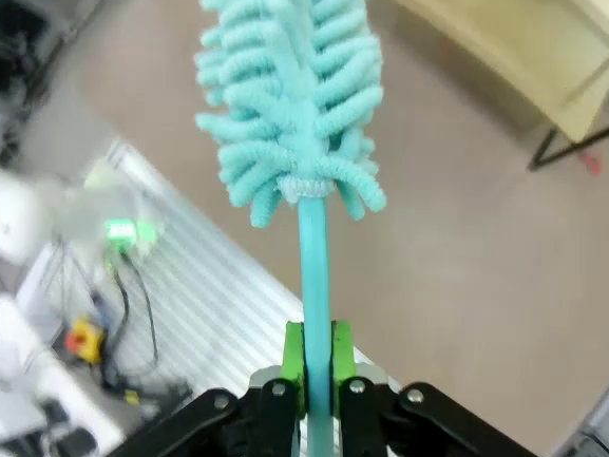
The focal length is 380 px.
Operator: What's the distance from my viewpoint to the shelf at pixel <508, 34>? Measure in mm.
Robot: Approximately 377 mm.
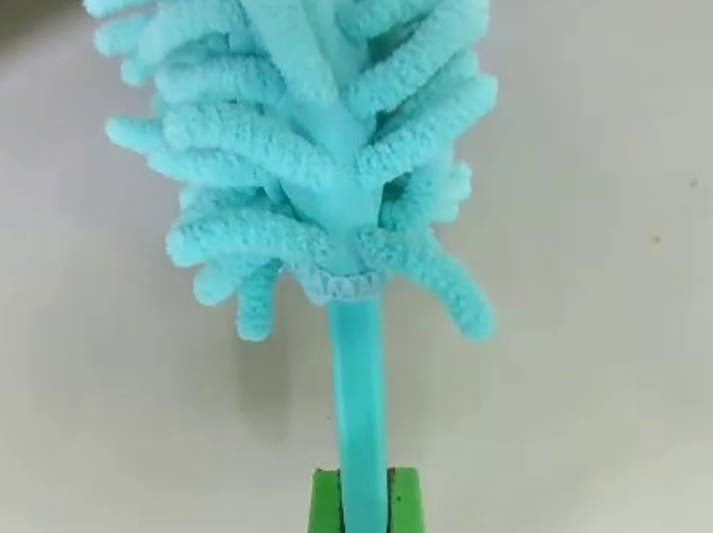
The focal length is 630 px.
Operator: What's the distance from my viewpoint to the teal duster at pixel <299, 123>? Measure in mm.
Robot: Approximately 103 mm.
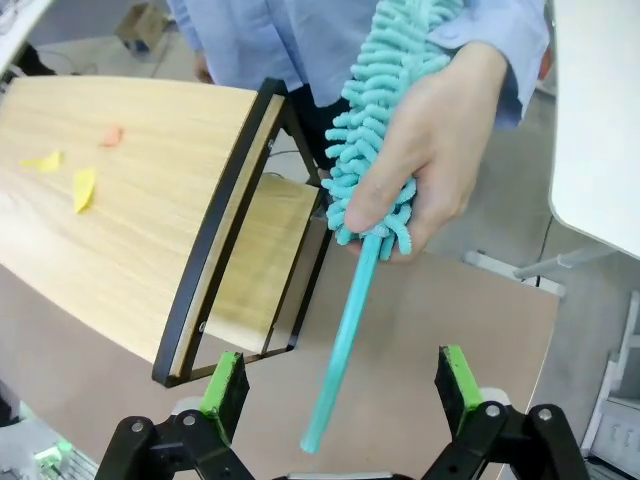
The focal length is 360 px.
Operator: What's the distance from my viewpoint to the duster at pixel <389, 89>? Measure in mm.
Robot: Approximately 207 mm.
